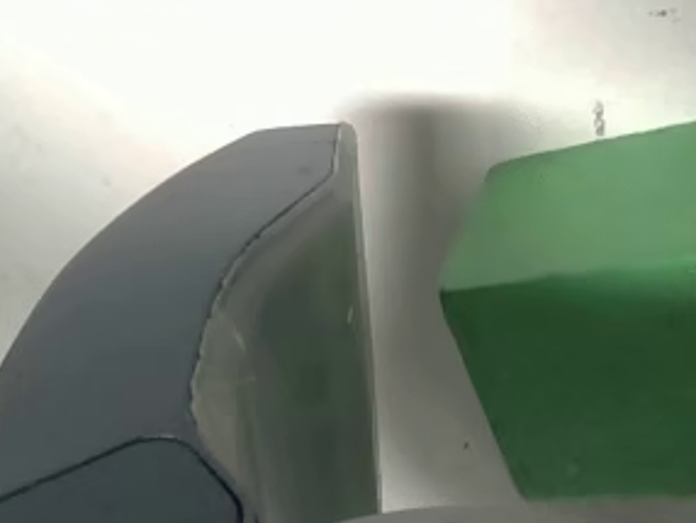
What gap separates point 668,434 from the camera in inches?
5.04

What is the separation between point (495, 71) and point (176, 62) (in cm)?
5.9

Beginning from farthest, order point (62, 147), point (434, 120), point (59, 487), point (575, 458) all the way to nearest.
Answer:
point (62, 147) > point (434, 120) > point (575, 458) > point (59, 487)

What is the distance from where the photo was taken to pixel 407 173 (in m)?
0.169

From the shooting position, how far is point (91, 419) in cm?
7.9

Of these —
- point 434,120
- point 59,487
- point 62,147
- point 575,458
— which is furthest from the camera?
point 62,147

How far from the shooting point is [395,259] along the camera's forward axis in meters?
0.180

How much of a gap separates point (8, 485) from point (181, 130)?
0.374 feet

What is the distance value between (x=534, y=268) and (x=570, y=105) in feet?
0.129

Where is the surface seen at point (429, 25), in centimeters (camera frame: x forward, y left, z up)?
(15.2, -1.3, 3.8)

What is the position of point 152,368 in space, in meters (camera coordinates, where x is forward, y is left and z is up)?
(0.082, 0.017, -0.009)

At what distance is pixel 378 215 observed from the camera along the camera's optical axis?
176 mm

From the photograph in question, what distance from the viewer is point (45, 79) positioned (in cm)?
18.4

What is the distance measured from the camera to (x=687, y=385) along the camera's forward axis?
123 millimetres

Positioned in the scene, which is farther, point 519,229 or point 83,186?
point 83,186

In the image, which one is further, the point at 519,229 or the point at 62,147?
the point at 62,147

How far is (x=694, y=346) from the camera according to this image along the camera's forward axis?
0.120 m

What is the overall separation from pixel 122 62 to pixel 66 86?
1.5 cm

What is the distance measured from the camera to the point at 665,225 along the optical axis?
0.123 meters

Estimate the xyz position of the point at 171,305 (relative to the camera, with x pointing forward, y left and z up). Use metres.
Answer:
(0.089, 0.016, -0.004)

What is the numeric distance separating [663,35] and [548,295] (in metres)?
0.048

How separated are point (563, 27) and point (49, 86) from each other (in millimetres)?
100

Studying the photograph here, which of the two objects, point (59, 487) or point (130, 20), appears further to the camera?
point (130, 20)
